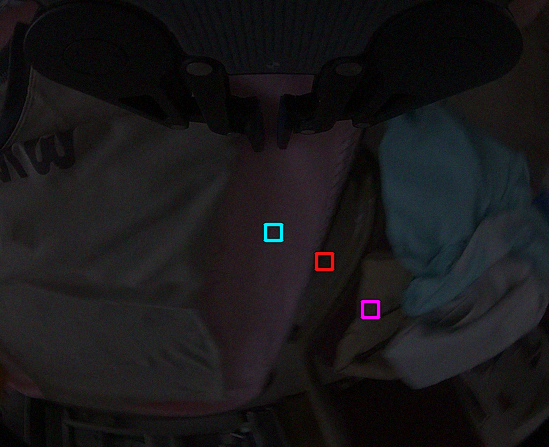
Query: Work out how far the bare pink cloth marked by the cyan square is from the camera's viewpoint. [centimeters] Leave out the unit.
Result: 20.4
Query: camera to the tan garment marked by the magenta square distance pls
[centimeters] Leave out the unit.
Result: 21.8
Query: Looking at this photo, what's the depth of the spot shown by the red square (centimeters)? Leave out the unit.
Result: 26.2
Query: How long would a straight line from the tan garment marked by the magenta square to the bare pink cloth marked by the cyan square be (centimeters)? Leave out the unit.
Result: 12.2
